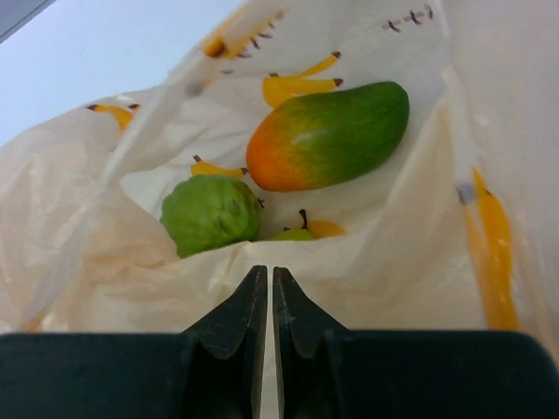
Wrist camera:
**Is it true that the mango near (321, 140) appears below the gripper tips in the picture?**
No.

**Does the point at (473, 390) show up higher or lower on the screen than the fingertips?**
In the 2D image, the point at (473, 390) appears lower than the fingertips.

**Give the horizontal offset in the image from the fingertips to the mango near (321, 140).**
Looks like 3.2 cm to the right.

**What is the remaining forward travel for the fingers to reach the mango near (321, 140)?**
The mango near (321, 140): 11.1 cm.

